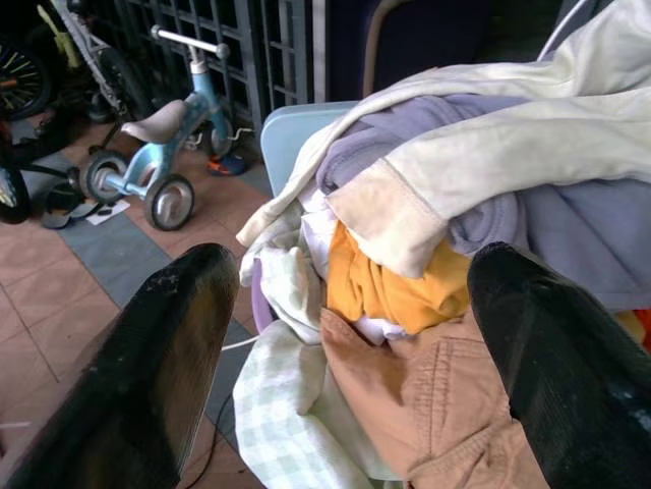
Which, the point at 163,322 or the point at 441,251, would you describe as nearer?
the point at 163,322

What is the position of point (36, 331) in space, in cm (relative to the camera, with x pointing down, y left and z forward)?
(22.2, 72.4, 102.7)

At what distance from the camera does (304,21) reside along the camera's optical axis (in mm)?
1125

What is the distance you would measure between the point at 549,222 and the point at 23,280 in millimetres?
1309

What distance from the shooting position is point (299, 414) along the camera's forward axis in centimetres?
24.9

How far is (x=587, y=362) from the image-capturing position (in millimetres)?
60

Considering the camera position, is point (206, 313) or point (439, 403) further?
point (439, 403)

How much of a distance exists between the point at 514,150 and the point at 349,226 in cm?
10.2

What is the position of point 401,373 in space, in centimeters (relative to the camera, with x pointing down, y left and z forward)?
(8.0, -4.3, 25.3)

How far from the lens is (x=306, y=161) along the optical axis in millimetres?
402

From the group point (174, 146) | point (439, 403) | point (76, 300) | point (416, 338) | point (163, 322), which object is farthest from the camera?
point (174, 146)

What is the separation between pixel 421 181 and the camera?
0.24 meters

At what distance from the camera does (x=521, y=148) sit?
225mm

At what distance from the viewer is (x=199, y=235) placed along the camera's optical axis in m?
1.24

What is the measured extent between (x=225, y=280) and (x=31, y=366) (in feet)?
3.73

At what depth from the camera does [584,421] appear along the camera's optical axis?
6.1cm

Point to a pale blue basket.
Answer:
(295,128)

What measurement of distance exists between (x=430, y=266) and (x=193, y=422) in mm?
202
